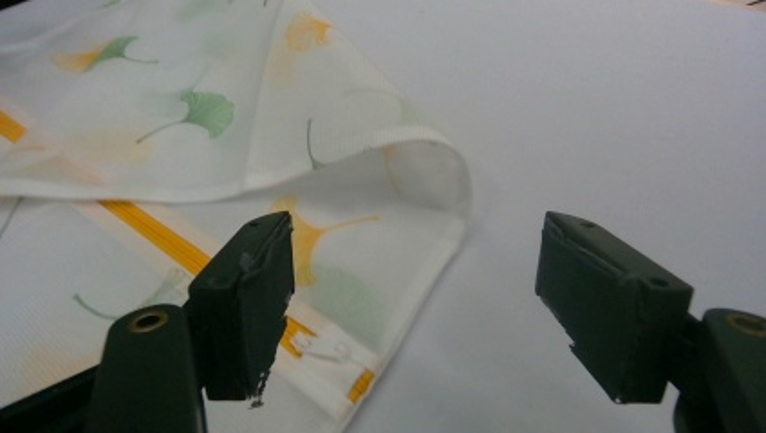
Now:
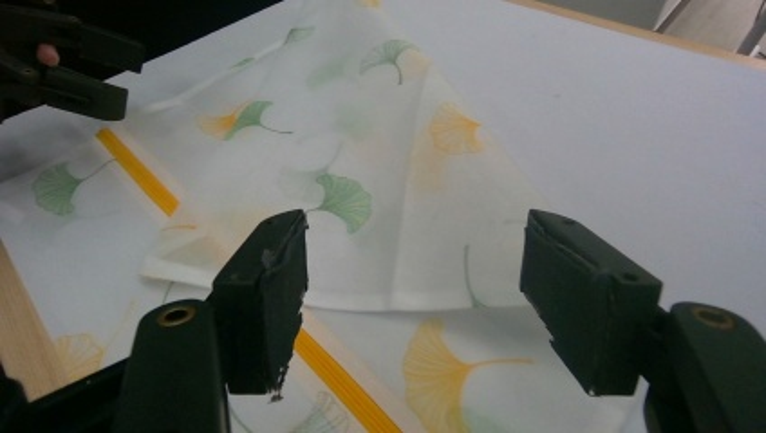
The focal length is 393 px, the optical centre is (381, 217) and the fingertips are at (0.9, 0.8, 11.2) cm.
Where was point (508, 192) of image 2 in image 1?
[349, 71]
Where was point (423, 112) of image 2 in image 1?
[281, 23]
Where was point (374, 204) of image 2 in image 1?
[236, 110]
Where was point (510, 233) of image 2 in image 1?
[350, 103]
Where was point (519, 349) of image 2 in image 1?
[366, 207]
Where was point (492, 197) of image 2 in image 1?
[337, 79]
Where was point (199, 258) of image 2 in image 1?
[51, 174]
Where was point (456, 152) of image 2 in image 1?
[306, 48]
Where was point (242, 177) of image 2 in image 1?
[102, 103]
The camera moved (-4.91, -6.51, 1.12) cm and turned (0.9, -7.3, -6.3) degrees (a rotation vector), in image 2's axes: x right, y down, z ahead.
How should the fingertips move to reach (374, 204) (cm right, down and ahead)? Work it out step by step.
Same point in image 1: (236, 110)
Lens distortion: small
Without the rotation = (236, 110) rotated by (-0.9, 7.3, 6.3) degrees = (303, 108)
Disparity in y = 108 - 204 = -96 px
Pixels from centre = 108 - 217 = -109 px
Depth = (focal length × move down - pixels from centre × move ahead) / disparity = (393 × (-6.51) - (-109) × 1.12) / (-96) = (-2558.43 - (-122.08)) / (-96) = -2436.35 / (-96) = 25.4 cm
Right of the camera = (x - centre x) × depth / focal length = (374 - 381) × 25.4 / 393 = -0.5 cm
Down from the camera = (y - centre y) × depth / focal length = (204 - 217) × 25.4 / 393 = -0.8 cm
From the fingertips = (right, down, depth) - fingertips = (-0.5, -0.8, 25.4) - (0.9, 0.8, 11.2) = (-1.4, -1.6, 14.2) cm
If I closed now, would that point be between the fingertips? no
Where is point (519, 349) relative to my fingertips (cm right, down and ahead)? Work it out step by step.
Same point in image 1: (366, 207)
Lens distortion: small
Without the rotation = (366, 207) rotated by (-0.9, 7.3, 6.3) degrees = (417, 214)
Disparity in y = 214 - 349 = -135 px
Pixels from centre = 214 - 217 = -3 px
Depth = (focal length × move down - pixels from centre × move ahead) / disparity = (393 × (-6.51) - (-3) × 1.12) / (-135) = (-2558.43 - (-3.36)) / (-135) = -2555.07 / (-135) = 18.9 cm
Right of the camera = (x - centre x) × depth / focal length = (519 - 381) × 18.9 / 393 = 6.6 cm
Down from the camera = (y - centre y) × depth / focal length = (349 - 217) × 18.9 / 393 = 6.3 cm
From the fingertips = (right, down, depth) - fingertips = (6.6, 6.3, 18.9) - (0.9, 0.8, 11.2) = (5.7, 5.5, 7.7) cm
If I closed now, would that point be between the fingertips? no
